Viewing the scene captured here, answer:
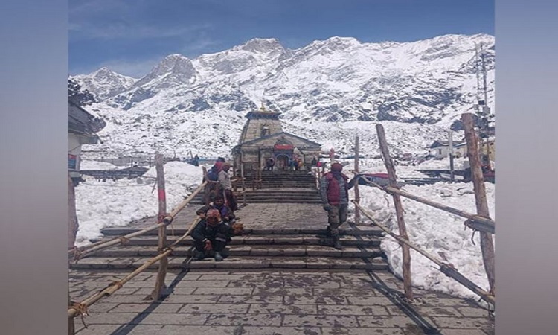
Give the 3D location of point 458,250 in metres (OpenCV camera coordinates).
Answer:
(2.81, 1.30, 5.03)

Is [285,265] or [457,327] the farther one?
[285,265]

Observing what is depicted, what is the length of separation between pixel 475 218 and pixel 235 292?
2830 mm

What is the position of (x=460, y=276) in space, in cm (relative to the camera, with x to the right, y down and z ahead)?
(165, 99, 293)

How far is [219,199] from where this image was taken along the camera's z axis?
5.97 meters

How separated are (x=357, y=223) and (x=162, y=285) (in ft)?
14.4

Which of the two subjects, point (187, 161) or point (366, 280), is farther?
point (187, 161)

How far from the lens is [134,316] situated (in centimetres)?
337

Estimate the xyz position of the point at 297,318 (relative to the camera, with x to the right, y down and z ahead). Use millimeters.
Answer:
(183, 1523, 3230)

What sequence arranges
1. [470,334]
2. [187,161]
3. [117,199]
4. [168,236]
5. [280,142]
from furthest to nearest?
[187,161]
[280,142]
[117,199]
[168,236]
[470,334]

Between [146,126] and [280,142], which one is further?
[280,142]

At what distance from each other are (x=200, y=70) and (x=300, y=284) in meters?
3.00

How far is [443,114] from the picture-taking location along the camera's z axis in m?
5.81

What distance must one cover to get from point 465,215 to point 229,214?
14.4 ft

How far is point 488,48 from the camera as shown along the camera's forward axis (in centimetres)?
242

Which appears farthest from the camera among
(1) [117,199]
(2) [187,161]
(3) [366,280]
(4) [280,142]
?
(2) [187,161]

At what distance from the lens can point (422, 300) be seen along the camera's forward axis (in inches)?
148

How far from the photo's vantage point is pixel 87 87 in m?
2.66

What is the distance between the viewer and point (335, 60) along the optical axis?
3.49 metres

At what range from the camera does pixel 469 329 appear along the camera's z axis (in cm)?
304

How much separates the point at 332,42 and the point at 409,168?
913 inches

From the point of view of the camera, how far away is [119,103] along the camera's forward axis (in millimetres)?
4098

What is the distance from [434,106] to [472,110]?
3.70 metres
